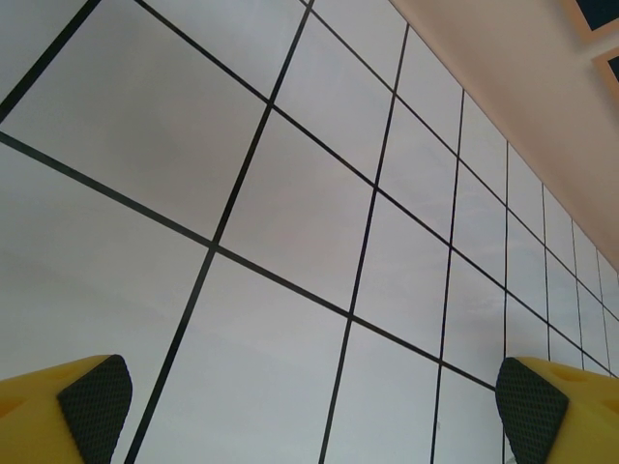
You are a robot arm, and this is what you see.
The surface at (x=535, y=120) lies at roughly 47 cm from the camera.
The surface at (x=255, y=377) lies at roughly 19 cm from the camera.
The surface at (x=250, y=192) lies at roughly 21 cm from the camera.
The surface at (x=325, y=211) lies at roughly 25 cm from the camera.
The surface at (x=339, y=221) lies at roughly 25 cm from the camera.
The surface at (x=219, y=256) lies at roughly 19 cm from the camera.
